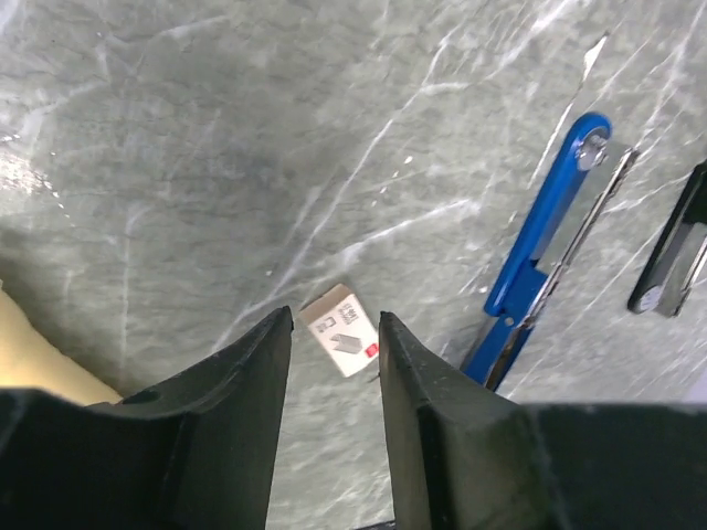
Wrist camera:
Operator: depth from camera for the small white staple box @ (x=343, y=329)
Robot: approximately 0.246 m
